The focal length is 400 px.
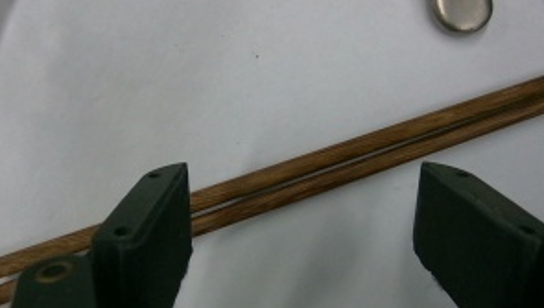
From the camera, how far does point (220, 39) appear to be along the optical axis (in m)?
0.135

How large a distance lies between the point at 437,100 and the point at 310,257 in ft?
0.213

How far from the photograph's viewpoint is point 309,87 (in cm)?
13.2

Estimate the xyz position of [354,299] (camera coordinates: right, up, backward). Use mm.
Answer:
(27, -47, -128)

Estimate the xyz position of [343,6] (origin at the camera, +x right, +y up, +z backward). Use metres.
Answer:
(0.023, 0.048, -0.132)

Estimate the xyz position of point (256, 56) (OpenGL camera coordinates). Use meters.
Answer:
(-0.005, 0.032, -0.134)

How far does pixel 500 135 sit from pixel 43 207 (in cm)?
15.5

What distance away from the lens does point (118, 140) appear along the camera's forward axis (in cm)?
13.7

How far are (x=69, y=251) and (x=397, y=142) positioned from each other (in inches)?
4.61

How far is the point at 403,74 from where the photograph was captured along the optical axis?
0.424 feet

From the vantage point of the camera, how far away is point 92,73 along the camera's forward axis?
0.456 ft

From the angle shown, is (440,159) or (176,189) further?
(440,159)

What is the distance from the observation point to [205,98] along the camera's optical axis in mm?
135

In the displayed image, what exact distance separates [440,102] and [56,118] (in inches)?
5.11

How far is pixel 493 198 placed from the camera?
0.079 meters

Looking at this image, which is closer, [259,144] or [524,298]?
[524,298]

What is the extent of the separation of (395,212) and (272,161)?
0.043m

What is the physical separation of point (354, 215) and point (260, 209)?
0.100 ft

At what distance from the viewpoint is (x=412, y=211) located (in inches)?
5.02

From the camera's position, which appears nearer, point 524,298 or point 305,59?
point 524,298

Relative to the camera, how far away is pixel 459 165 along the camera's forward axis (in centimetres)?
12.7
